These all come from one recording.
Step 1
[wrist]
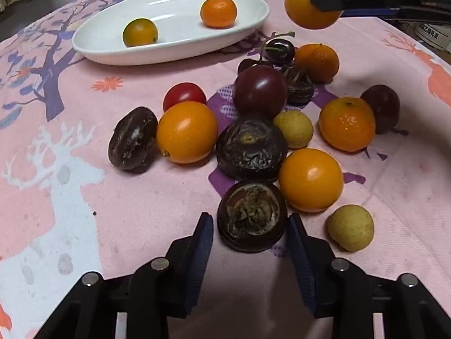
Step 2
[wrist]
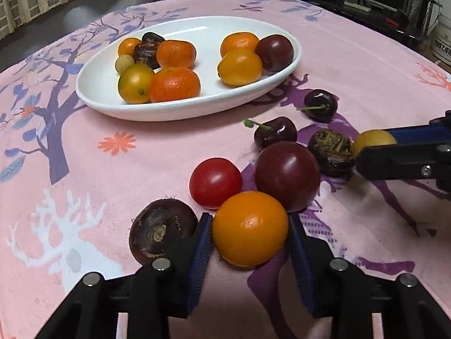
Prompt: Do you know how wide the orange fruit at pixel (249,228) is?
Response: 38 mm

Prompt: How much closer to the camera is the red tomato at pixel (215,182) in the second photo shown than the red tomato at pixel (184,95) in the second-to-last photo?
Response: 25 mm

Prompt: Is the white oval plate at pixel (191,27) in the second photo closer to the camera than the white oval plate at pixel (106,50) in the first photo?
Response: no

